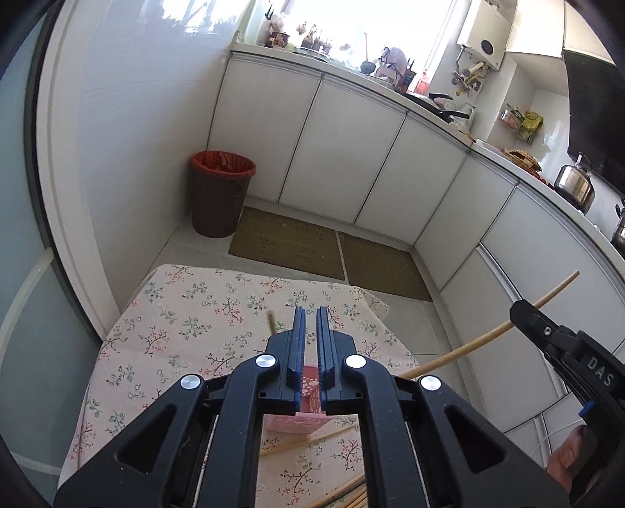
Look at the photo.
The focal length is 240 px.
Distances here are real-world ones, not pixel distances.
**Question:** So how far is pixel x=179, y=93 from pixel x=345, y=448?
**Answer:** 0.916 meters

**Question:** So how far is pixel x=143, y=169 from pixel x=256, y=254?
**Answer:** 0.556 meters

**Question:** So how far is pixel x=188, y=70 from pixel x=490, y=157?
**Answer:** 1.214 meters

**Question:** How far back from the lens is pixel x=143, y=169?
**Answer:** 0.498 meters

